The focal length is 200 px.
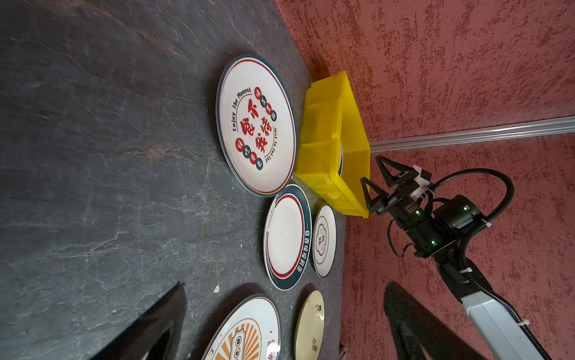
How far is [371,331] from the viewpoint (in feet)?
2.335

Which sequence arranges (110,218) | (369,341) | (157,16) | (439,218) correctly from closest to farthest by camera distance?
1. (110,218)
2. (157,16)
3. (439,218)
4. (369,341)

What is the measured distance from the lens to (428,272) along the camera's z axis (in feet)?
2.239

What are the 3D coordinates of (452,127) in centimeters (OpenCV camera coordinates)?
(59.2, -17.1, 71.4)

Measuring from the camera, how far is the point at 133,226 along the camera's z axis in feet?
0.590

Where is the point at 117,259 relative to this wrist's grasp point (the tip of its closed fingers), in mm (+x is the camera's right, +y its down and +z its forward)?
(-141, 12, 76)

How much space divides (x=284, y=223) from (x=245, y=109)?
0.688 ft

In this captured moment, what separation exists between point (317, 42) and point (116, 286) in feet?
1.820

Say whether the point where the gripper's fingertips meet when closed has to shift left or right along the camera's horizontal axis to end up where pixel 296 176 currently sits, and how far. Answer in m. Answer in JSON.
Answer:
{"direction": "right", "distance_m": 0.024}

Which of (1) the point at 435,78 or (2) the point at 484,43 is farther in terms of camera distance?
(1) the point at 435,78

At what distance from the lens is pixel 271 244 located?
351 mm

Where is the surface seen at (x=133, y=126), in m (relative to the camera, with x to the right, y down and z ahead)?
(-0.137, -0.044, 0.183)

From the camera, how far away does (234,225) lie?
285mm

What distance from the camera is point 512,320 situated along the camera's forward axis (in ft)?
1.074

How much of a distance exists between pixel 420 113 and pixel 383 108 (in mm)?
126

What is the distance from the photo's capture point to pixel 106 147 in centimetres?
16.6

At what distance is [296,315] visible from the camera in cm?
43.7

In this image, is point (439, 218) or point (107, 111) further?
point (439, 218)

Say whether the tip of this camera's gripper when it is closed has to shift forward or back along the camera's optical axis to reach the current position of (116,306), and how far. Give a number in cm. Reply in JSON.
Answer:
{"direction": "forward", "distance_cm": 7.4}

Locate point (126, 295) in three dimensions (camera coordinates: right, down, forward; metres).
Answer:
(-0.137, 0.094, 0.174)

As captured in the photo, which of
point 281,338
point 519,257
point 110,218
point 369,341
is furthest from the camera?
point 369,341

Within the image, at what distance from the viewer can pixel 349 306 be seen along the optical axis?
2.516 feet

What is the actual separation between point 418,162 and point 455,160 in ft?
0.377

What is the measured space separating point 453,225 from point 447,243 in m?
0.035

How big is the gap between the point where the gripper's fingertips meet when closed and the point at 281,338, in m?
0.326

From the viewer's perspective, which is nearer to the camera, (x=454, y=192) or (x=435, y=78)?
(x=435, y=78)

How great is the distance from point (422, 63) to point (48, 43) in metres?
0.642
